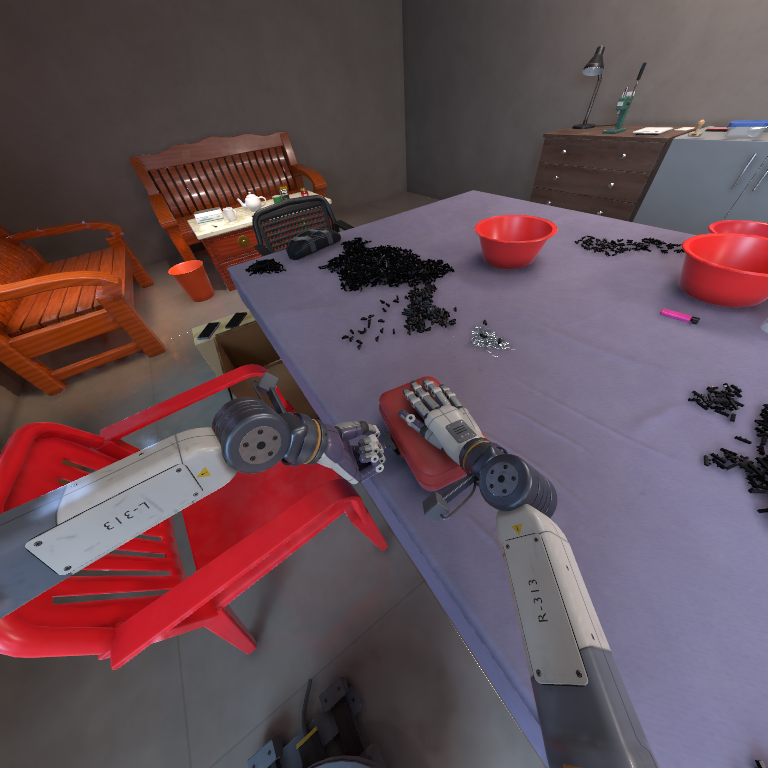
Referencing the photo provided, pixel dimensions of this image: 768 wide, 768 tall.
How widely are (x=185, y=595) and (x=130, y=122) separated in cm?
425.1

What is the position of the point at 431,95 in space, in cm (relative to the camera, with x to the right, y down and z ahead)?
(60.0, -364.6, 359.4)

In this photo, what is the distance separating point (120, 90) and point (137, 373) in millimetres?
2801

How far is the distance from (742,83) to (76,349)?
16.569 feet

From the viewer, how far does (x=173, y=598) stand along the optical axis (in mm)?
512

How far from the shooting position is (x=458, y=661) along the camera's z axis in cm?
87.7

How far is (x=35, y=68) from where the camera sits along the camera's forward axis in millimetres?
2344

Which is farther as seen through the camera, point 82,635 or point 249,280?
point 249,280

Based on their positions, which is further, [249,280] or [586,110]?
[586,110]

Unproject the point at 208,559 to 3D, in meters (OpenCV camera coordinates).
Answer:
(-0.468, 0.468, 0.758)

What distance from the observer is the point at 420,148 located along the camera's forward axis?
410.9cm

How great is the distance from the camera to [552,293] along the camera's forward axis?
905 mm

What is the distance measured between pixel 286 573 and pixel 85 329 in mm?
2032

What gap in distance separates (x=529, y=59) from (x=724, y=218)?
7.424 feet

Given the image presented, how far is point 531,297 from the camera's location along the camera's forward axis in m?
0.900

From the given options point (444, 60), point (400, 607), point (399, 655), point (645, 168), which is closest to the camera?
point (399, 655)

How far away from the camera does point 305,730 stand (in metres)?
0.793

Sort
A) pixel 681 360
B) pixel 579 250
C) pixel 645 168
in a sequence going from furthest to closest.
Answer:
1. pixel 645 168
2. pixel 579 250
3. pixel 681 360

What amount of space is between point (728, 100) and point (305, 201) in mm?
2853

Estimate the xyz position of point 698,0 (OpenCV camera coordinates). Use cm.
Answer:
(198.9, -242.5, 179.8)

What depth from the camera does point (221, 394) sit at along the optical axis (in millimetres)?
1787

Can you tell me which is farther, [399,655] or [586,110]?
[586,110]

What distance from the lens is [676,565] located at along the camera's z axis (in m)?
0.401
